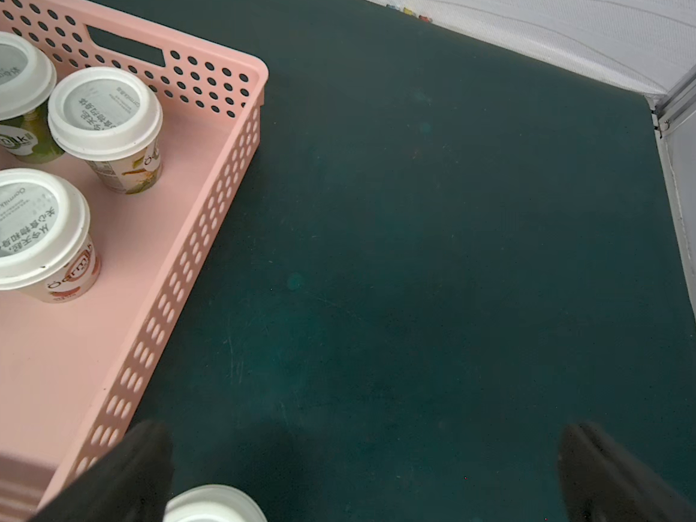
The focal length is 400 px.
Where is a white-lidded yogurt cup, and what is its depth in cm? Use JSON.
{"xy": [17, 222], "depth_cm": 25.1}
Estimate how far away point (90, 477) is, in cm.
7.4
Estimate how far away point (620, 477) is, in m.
0.075
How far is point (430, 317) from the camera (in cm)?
35.4
